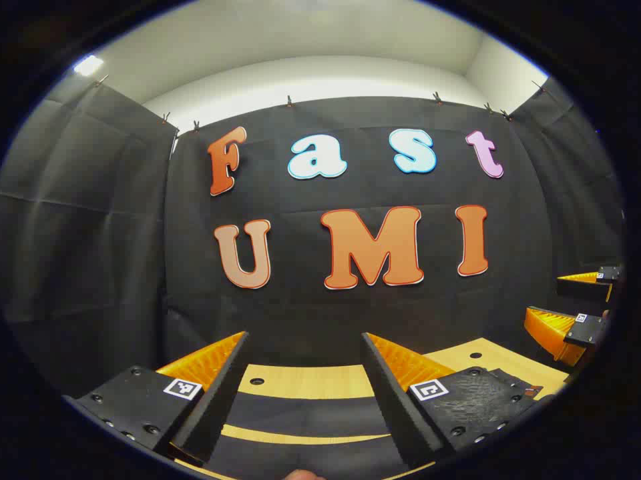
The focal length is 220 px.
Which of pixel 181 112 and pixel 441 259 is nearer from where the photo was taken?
pixel 441 259

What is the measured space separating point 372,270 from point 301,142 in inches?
27.71

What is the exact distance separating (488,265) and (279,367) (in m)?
1.043

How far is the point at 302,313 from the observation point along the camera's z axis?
81.0 cm

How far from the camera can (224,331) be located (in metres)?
0.822

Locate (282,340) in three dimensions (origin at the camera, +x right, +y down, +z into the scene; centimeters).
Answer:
(-15.4, 48.3, 80.3)

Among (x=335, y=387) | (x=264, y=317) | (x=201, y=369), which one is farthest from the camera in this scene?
(x=264, y=317)

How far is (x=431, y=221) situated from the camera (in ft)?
2.620

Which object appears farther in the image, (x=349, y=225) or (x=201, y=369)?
(x=349, y=225)

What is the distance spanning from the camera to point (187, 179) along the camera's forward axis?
2.998ft

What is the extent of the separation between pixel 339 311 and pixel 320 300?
9.2 cm

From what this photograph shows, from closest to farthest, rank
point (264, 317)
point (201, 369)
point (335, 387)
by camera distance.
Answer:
point (201, 369), point (335, 387), point (264, 317)

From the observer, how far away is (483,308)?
71.4 centimetres

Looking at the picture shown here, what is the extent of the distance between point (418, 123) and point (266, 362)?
1527 millimetres

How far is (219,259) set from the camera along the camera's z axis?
881mm

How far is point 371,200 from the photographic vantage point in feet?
2.776

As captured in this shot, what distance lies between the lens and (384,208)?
844 millimetres

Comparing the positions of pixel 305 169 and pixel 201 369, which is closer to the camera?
pixel 201 369

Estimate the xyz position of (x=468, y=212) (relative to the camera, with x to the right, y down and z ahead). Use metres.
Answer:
(0.625, -0.137, 0.739)

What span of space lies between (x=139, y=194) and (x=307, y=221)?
87.7cm

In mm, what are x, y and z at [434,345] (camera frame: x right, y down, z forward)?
(497, 503, 715)

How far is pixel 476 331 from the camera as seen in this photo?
27.94 inches

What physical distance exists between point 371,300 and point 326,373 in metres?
0.398
